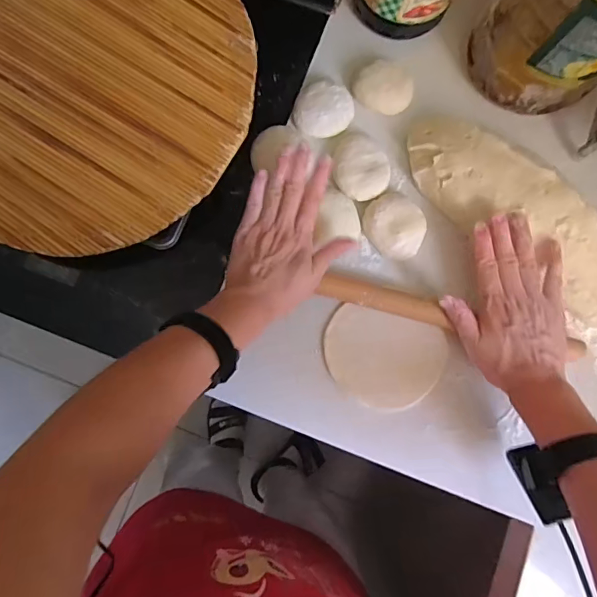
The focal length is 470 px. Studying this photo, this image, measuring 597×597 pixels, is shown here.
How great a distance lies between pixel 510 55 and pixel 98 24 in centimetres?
44.5

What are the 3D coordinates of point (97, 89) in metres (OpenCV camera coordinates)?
(-0.217, -0.227, 0.476)

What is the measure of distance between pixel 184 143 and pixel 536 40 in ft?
1.184

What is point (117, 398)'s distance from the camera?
1.059ft

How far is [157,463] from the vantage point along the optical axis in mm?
1109

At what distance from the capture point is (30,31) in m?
0.475

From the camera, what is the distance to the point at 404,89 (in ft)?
1.764

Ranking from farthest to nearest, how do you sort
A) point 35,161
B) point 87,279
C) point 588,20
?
1. point 87,279
2. point 35,161
3. point 588,20

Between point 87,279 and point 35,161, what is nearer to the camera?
point 35,161

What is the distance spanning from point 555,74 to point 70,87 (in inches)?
19.67

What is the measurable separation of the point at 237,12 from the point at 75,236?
30.5 centimetres

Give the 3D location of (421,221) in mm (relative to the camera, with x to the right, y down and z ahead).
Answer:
(135, -87, 528)

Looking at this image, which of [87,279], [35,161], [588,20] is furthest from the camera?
[87,279]

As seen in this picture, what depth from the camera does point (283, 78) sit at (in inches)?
21.55

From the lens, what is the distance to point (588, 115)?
0.566 metres

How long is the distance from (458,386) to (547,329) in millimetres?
107

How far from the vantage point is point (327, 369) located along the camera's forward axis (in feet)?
1.720

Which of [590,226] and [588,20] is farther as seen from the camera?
[590,226]

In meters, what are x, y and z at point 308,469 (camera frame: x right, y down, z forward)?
(0.021, 0.432, 1.217)

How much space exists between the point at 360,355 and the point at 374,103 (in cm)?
29.0

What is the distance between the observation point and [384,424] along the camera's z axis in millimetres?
533

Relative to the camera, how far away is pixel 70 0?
482 mm
